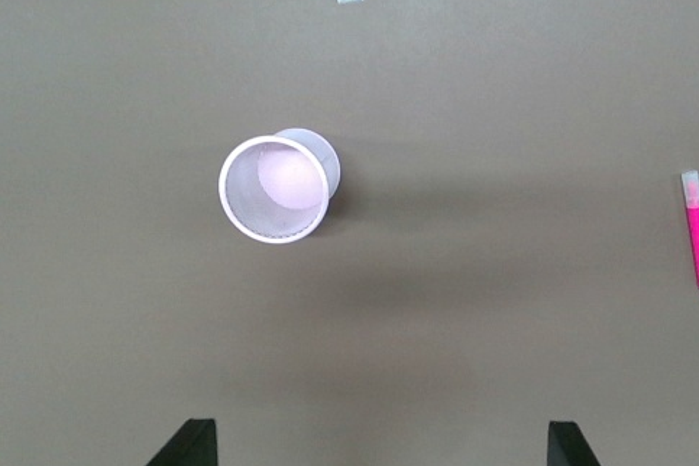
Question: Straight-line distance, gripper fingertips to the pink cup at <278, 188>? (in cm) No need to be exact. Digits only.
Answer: 41

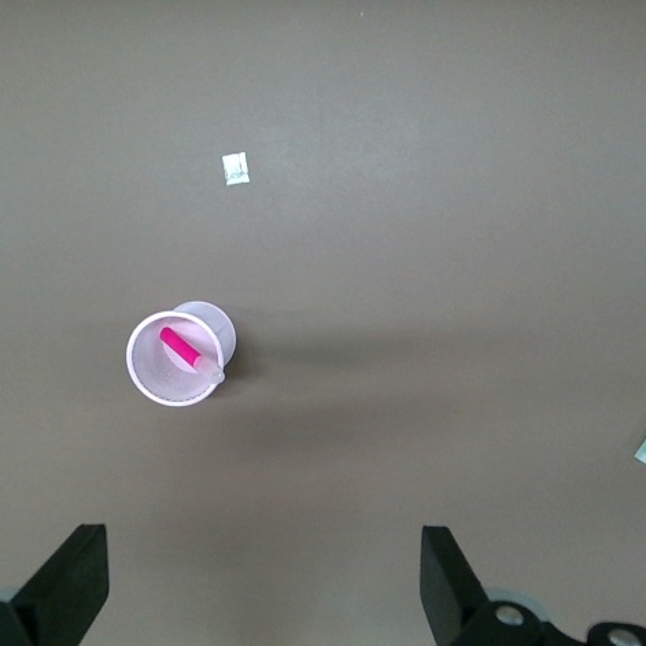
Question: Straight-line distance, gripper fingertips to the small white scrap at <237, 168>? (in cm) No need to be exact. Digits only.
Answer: 45

